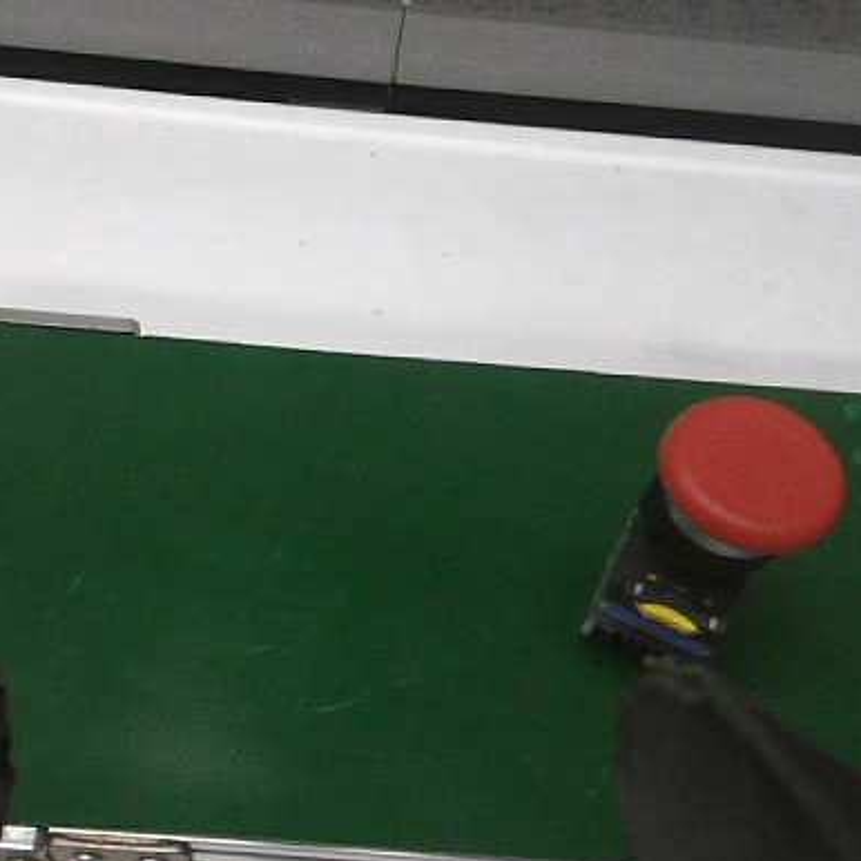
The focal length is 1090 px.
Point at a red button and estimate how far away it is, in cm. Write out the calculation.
Pixel: (750, 469)
Edge pixels: (689, 409), (818, 538)
Size in pixels = sqrt((818 - 689)^2 + (538 - 409)^2) = 182 px
True size ≈ 3.9 cm
Depth = focal length * true size / size in pixels = 1090 * 3.9 / 182 = 23.4 cm
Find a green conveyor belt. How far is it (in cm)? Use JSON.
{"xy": [275, 589], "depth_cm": 29.1}
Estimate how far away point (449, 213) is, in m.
0.46
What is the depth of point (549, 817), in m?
0.26
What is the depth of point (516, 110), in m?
0.49
